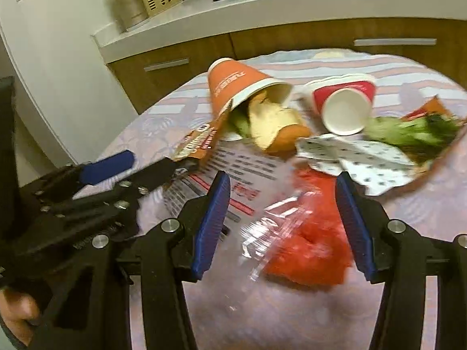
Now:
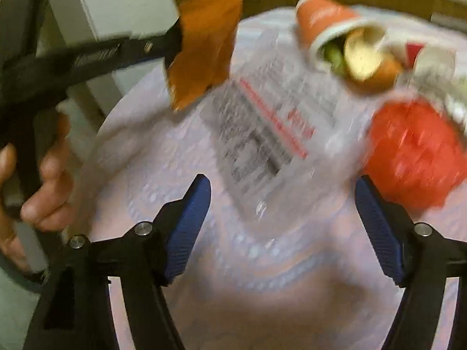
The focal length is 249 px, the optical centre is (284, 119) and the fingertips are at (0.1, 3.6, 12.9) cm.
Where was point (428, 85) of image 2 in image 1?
[326, 147]
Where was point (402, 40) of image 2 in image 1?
[310, 90]
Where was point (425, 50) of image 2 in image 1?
[334, 95]
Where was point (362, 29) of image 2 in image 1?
[265, 91]
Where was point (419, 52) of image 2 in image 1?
[327, 100]
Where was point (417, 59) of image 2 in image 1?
[325, 108]
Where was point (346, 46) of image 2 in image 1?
[250, 113]
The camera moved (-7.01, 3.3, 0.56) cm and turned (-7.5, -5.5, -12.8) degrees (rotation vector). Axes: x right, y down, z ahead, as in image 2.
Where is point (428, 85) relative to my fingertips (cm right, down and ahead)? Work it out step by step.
Same point in image 1: (326, 147)
Lens distortion: too large to triangulate
Depth by eye ≈ 17.1 cm
Right of the camera ≈ 11.3 cm
Down from the camera ≈ -2.6 cm
Offset = (right, down, depth) - fingertips = (11.3, -2.6, 17.1) - (0.1, 3.6, 12.9) = (11.2, -6.2, 4.2) cm
Would closing now pinch that exact spot? no
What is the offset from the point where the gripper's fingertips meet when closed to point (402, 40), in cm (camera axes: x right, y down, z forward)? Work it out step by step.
Same point in image 1: (310, 90)
Lens distortion: too large to triangulate
Depth by eye ≈ 25.7 cm
Right of the camera ≈ 13.8 cm
Down from the camera ≈ -9.2 cm
Offset = (right, down, depth) - fingertips = (13.8, -9.2, 25.7) - (0.1, 3.6, 12.9) = (13.7, -12.8, 12.8) cm
Would closing now pinch that exact spot? no
